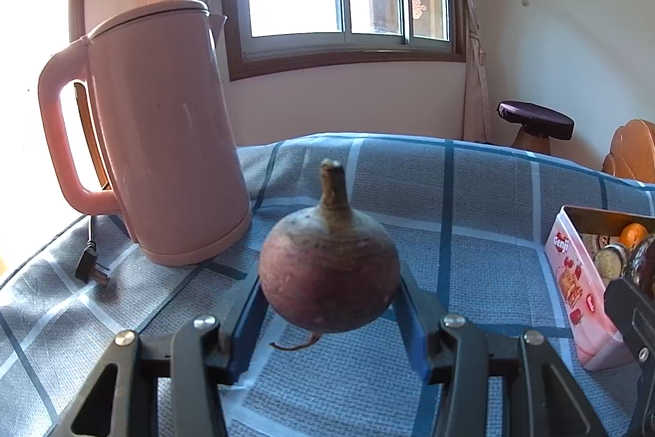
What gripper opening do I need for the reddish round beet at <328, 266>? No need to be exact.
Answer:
The reddish round beet at <328, 266> measures 5 centimeters across.
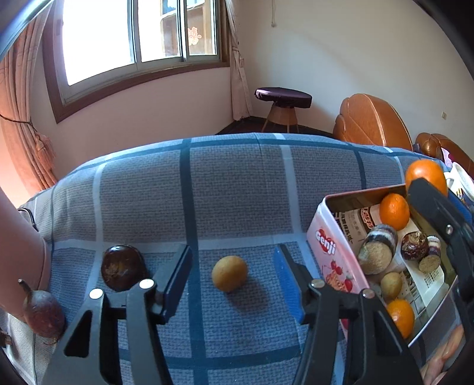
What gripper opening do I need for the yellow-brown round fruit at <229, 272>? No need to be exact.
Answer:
The yellow-brown round fruit at <229, 272> measures 3 centimeters across.
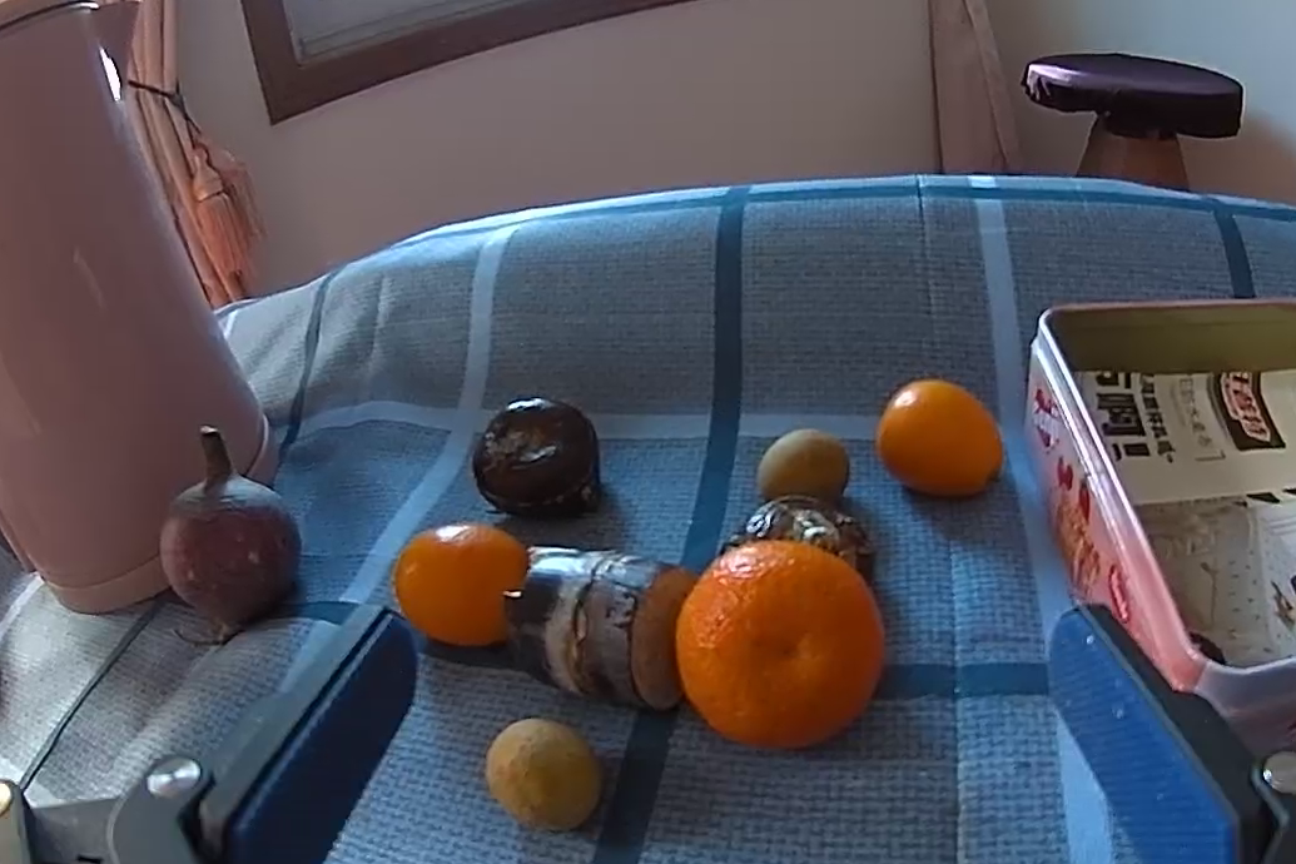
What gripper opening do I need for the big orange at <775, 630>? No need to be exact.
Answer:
The big orange at <775, 630> measures 5 centimeters across.
